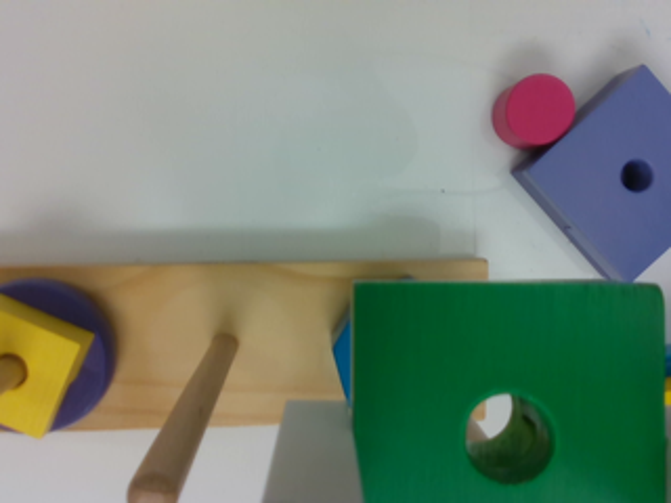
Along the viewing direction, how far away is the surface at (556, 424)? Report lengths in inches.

4

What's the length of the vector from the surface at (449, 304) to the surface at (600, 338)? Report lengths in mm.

26

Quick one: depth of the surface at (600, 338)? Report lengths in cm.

11

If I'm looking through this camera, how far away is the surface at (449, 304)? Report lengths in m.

0.11

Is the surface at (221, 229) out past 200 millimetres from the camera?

Yes

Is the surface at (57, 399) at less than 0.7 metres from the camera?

Yes

